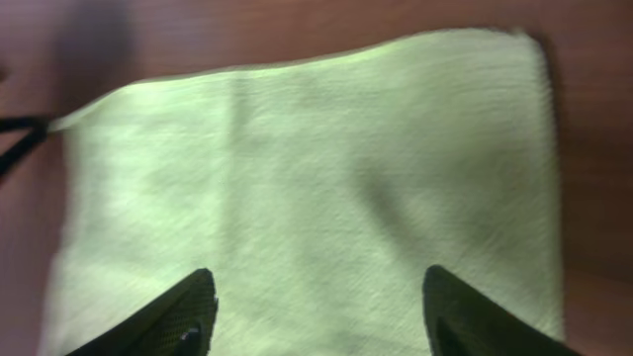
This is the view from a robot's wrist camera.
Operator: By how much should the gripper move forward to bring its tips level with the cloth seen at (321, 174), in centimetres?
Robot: 8.0
